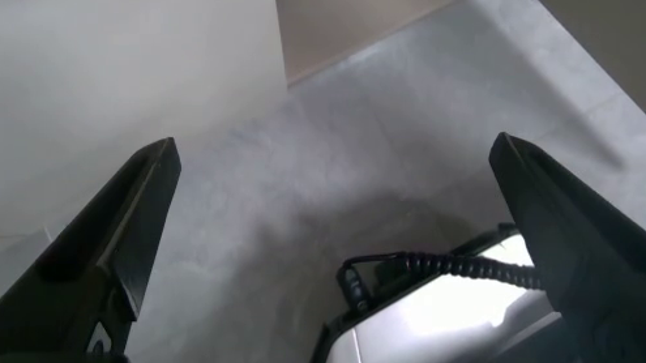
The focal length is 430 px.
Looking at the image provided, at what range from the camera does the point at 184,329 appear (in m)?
0.64

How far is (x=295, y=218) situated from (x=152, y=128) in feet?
0.97

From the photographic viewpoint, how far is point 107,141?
39.0cm

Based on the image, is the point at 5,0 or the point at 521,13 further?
the point at 521,13

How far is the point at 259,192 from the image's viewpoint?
661 mm

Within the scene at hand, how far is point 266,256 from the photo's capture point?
654 millimetres

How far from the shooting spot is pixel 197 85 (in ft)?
1.24

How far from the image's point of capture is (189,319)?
2.106 feet

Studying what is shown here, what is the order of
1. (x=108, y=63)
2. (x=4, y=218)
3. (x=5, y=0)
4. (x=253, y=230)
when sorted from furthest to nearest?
1. (x=253, y=230)
2. (x=4, y=218)
3. (x=108, y=63)
4. (x=5, y=0)

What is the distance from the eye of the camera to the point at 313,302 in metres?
0.65

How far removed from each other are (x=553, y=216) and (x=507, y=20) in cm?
69.9

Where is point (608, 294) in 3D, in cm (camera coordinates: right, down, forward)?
(5.4, 2.1, 8.3)

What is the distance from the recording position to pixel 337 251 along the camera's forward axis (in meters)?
0.66

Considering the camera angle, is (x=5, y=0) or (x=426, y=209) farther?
(x=426, y=209)

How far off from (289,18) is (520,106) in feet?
1.29

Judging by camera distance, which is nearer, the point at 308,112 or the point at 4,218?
the point at 4,218

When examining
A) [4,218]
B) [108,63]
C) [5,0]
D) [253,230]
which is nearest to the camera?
[5,0]

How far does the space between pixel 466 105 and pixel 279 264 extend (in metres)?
0.39

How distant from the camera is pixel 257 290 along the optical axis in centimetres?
65.0

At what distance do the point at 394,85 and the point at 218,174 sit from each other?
313mm

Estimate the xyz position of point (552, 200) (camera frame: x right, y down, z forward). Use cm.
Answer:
(5.5, 0.4, 10.4)

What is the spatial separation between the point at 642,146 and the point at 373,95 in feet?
1.41

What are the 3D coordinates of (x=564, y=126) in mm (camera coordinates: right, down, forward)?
(380, -88, 678)
